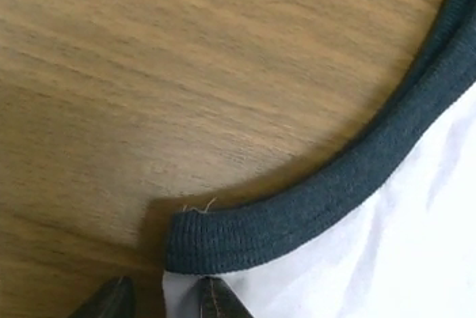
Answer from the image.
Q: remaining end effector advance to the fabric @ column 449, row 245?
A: Approx. 0.030 m.
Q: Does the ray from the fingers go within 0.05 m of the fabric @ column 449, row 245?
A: No
